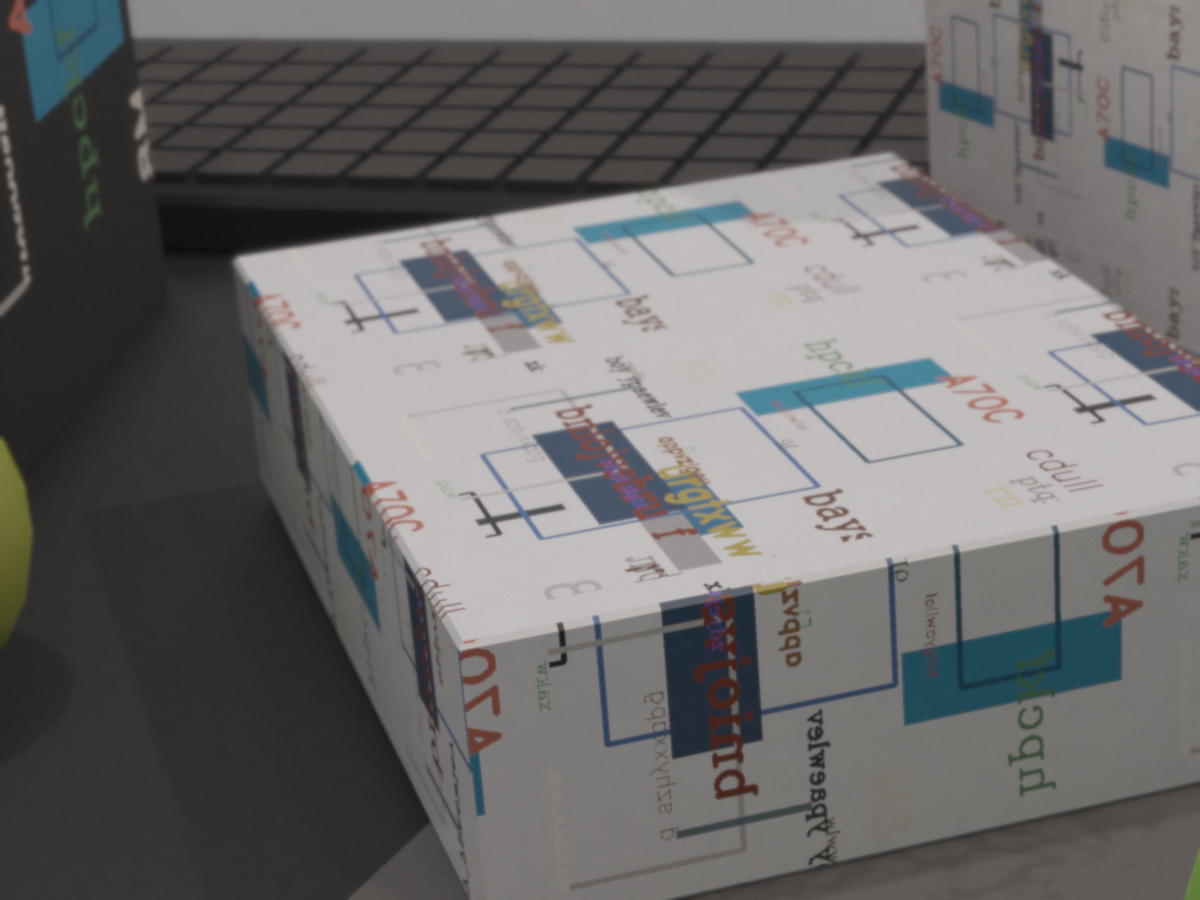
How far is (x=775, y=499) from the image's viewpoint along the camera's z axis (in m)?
0.387

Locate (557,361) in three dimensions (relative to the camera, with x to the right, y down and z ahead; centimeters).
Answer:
(-0.7, -1.4, 44.2)

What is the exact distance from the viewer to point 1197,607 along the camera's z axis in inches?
15.05

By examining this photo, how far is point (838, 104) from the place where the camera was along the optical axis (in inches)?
26.32

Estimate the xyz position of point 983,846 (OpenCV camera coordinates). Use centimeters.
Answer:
(5.1, 5.3, 38.2)

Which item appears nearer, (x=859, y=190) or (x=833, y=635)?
(x=833, y=635)

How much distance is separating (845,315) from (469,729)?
123mm

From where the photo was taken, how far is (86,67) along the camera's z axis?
1.890 feet

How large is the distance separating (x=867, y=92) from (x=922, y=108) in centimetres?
2.0

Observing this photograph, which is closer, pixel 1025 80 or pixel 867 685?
pixel 867 685

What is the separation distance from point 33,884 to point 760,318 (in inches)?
5.67

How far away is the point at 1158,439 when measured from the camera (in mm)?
396

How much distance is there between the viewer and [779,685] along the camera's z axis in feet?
1.207

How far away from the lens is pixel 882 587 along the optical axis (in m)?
0.367

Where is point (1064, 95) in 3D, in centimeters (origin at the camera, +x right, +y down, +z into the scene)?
(8.7, -6.7, 53.5)

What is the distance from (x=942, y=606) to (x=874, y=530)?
14mm

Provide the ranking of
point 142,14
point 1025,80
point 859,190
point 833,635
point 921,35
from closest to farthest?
1. point 833,635
2. point 859,190
3. point 1025,80
4. point 921,35
5. point 142,14

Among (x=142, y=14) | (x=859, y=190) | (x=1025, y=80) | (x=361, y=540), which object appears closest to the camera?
(x=361, y=540)

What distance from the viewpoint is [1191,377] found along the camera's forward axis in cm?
41.6

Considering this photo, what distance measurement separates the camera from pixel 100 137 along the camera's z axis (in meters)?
0.584

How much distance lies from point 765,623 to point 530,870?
44mm

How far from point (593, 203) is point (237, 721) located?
12.8cm

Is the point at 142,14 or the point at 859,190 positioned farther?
the point at 142,14
